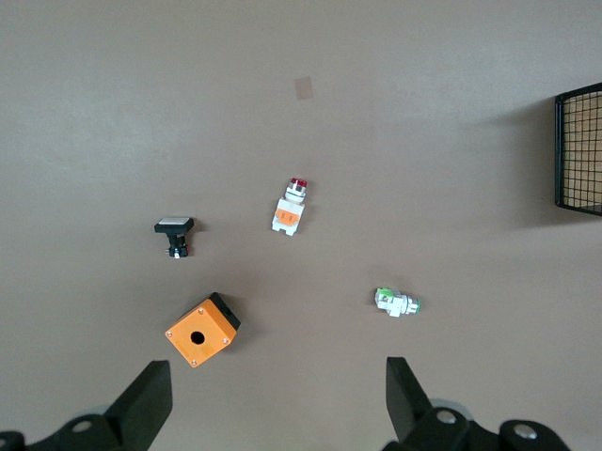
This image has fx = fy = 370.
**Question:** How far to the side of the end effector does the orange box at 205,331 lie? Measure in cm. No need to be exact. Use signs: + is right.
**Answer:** -14

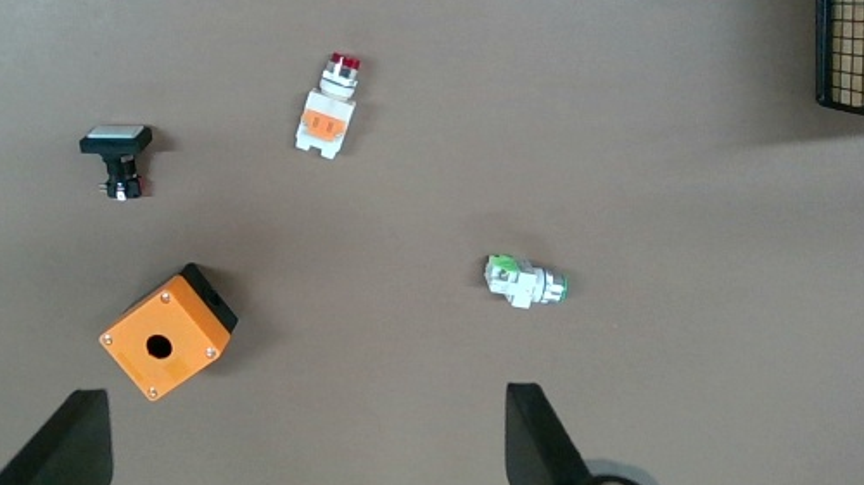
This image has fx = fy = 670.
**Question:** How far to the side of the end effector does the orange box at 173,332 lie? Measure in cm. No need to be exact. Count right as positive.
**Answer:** -14

